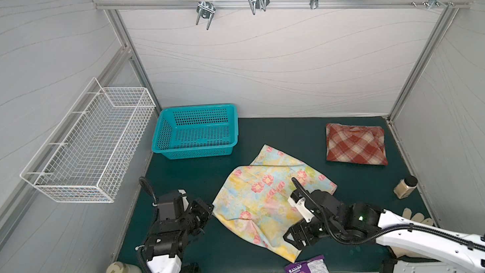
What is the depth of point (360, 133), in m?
1.137
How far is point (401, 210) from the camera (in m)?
0.926
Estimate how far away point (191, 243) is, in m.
0.653
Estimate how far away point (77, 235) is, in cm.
70.7
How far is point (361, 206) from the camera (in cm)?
55.7
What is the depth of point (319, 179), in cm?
99.0
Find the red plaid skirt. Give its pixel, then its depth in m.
(357, 143), 1.103 m
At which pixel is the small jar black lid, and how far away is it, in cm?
(406, 186), 90.3 cm
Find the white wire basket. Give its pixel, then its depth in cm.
(90, 154), 70.1 cm
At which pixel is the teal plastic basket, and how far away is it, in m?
(209, 131), 1.188 m
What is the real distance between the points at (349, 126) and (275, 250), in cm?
70.2
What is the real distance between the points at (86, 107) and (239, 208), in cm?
58.4
